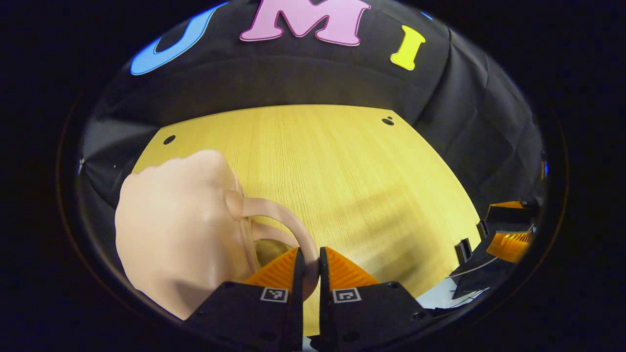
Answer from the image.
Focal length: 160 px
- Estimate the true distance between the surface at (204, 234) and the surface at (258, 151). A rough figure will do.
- About 28 cm.
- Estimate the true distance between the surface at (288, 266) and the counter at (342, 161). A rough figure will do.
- About 32 cm.
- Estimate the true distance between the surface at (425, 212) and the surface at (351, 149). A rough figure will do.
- About 28 cm.
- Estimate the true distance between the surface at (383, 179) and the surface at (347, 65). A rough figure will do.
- About 43 cm.
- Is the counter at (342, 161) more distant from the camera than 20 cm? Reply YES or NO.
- YES.
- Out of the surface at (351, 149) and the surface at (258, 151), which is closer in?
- The surface at (258, 151).
